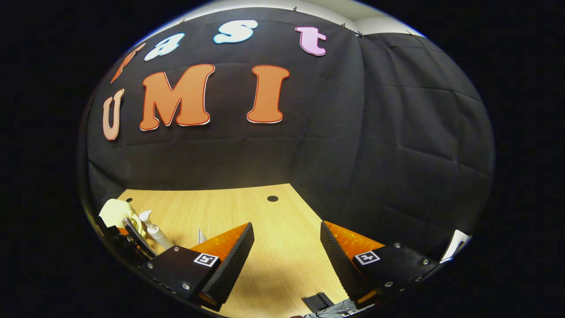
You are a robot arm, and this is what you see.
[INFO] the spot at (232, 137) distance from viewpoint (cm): 57.4
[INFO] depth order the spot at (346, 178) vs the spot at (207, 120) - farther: spot at (346, 178)
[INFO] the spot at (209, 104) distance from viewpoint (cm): 46.8
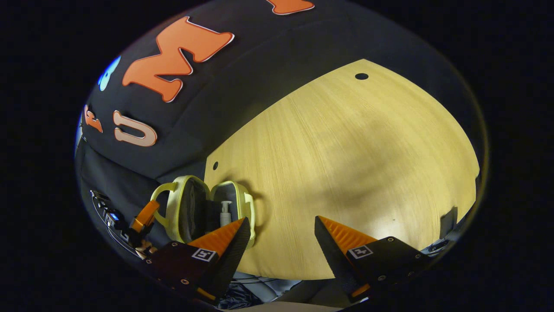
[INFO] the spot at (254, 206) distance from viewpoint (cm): 41.5
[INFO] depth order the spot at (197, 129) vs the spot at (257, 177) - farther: spot at (197, 129)
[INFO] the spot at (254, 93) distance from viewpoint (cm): 49.1
